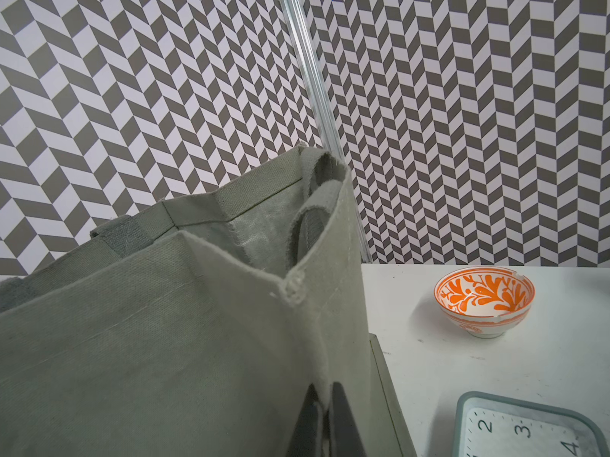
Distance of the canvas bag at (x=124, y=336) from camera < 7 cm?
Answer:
no
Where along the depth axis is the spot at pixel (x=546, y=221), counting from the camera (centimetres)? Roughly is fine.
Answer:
47
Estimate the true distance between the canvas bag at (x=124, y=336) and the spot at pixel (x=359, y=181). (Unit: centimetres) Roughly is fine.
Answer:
61
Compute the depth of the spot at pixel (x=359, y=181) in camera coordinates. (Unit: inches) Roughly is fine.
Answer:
27
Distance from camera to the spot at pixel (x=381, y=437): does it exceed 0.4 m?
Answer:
no
